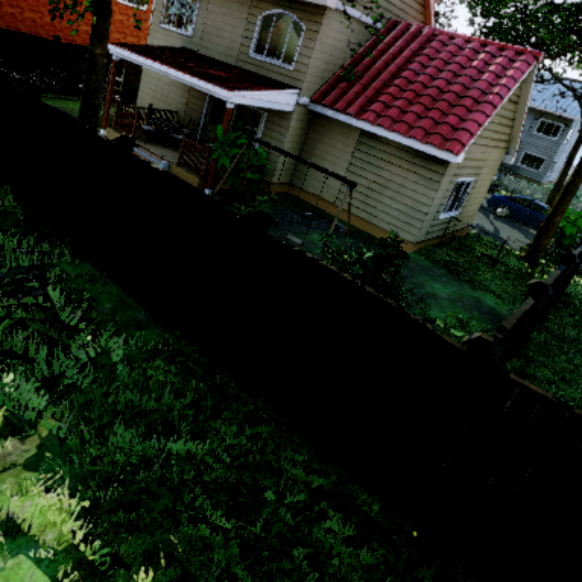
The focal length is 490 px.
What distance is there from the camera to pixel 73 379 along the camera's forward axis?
6285mm

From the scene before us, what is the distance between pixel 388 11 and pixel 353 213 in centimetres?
751

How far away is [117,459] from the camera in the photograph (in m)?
5.27

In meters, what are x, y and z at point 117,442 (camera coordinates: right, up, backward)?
(-1.94, -1.66, -5.45)

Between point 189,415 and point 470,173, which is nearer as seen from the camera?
point 189,415

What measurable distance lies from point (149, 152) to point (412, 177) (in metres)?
8.44

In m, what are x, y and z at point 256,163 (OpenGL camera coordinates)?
(-1.04, 3.75, -13.79)

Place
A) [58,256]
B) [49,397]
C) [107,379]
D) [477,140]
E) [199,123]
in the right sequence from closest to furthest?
1. [49,397]
2. [107,379]
3. [58,256]
4. [477,140]
5. [199,123]

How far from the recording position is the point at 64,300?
761 cm

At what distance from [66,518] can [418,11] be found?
20.2m

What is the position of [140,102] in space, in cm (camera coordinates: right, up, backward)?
(-644, 807, -1960)

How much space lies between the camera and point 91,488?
5.06 metres

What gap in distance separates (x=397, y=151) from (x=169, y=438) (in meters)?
12.0

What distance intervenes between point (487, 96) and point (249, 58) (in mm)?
7711

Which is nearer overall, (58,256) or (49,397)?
(49,397)

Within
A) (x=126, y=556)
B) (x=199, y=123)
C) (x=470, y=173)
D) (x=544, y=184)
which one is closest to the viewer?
(x=126, y=556)

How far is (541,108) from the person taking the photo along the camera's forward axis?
4297cm

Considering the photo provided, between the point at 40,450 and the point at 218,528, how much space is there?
81.5 inches

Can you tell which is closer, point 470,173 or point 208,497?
point 208,497

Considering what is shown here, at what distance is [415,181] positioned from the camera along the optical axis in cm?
1488

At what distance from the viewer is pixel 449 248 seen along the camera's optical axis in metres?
17.4

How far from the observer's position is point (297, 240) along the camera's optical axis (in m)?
11.3

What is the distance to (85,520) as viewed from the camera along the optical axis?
477 cm
